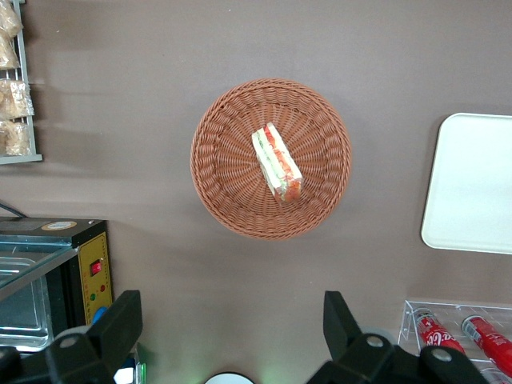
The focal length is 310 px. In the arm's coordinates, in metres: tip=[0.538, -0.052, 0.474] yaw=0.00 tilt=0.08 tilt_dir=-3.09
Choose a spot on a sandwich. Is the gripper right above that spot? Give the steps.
Sandwich: at (278, 163)
Spot straight below the gripper: (269, 182)
Offset right in the picture ≈ 0.018 m
Offset up in the picture ≈ 0.044 m
Picture right, in the arm's axes = (cos(yaw), sin(yaw)) = (cos(0.00), sin(0.00)) = (1.000, 0.000)
Picture up, in the arm's axes = (-sin(yaw), cos(yaw)) = (0.000, 1.000)
Move = offset right * picture right + offset up * picture up = 0.018 * (1.000, 0.000) + 0.044 * (0.000, 1.000) = (0.018, 0.044) m
Goal = tip + move = (0.538, -0.052) + (0.018, 0.044) = (0.556, -0.008) m
Length of the move = sqrt(0.018^2 + 0.044^2) = 0.048 m
Lined up (within 0.02 m)? 0.048 >= 0.02, so no
